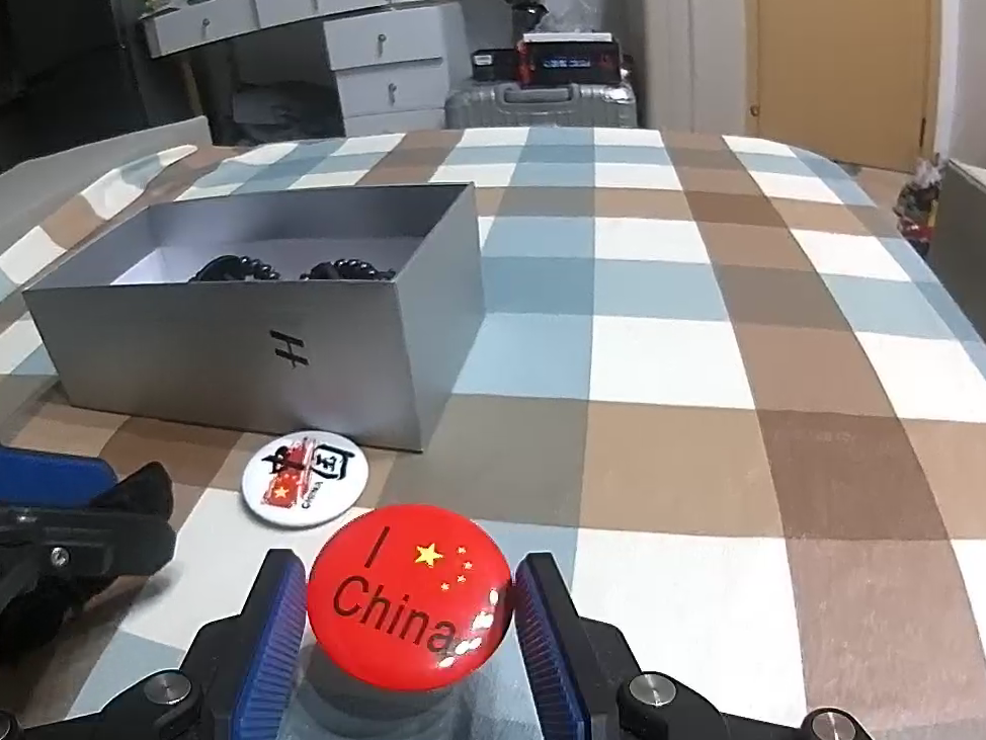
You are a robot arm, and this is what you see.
Is it true that the white badge at <304, 479> is closer to the camera than the red badge at <410, 583>?
a) no
b) yes
Answer:
a
Would cropping away the left half of the photo leave the white badge at <304, 479> in it?
a) no
b) yes
Answer:
a
